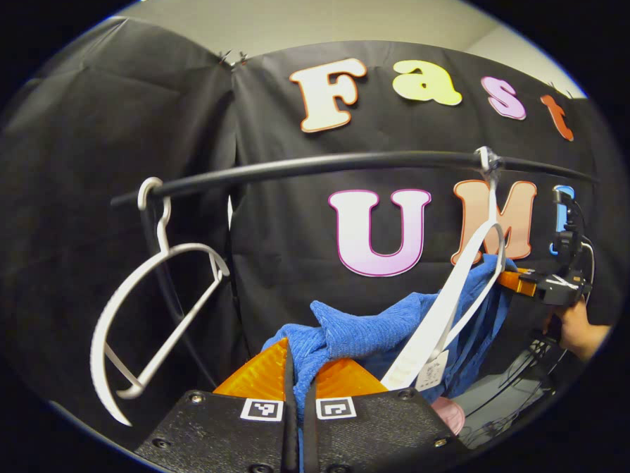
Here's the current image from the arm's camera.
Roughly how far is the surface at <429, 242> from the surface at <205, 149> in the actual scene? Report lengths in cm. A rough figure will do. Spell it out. Seventy-one centimetres
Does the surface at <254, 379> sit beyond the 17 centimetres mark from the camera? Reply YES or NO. NO
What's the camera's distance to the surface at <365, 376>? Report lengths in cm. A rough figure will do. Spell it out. Nine centimetres
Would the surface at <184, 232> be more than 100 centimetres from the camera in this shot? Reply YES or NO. NO
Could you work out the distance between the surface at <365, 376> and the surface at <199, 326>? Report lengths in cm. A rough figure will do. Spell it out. Sixty-seven centimetres
